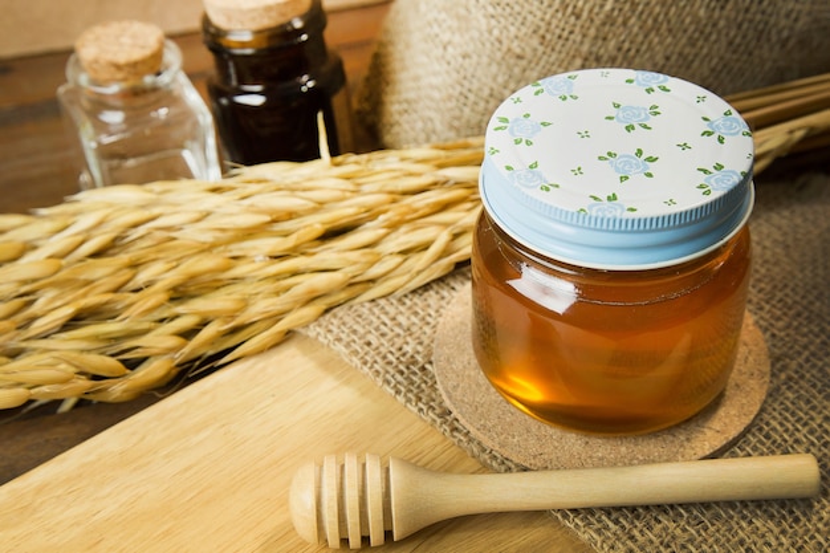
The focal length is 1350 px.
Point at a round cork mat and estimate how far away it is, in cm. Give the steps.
Pixel: (576, 444)
Edge pixels: (443, 397), (751, 421)
Apparent size = sqrt((751 - 443)^2 + (421 - 397)^2) = 309 px
Real size: about 8.9 cm
Depth = focal length * real size / apparent size = 1350 * 8.9 / 309 = 38.9 cm
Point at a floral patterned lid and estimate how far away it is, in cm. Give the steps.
Pixel: (618, 167)
Edge pixels: (483, 162), (751, 175)
Apparent size = sqrt((751 - 483)^2 + (175 - 162)^2) = 268 px
Real size: about 7.0 cm
Depth = focal length * real size / apparent size = 1350 * 7.0 / 268 = 35.3 cm
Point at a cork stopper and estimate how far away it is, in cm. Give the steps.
Pixel: (121, 51)
Edge pixels: (77, 55), (163, 47)
Apparent size = sqrt((163 - 77)^2 + (55 - 47)^2) = 86 px
Real size: about 3.1 cm
Depth = focal length * real size / apparent size = 1350 * 3.1 / 86 = 48.7 cm
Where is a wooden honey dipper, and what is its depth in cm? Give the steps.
Pixel: (452, 493)
Edge pixels: (289, 505), (818, 474)
Apparent size = sqrt((818 - 289)^2 + (505 - 474)^2) = 530 px
Real size: about 14.1 cm
Depth = focal length * real size / apparent size = 1350 * 14.1 / 530 = 35.9 cm
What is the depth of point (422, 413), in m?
0.398
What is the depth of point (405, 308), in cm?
44.0
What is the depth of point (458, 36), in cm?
48.1
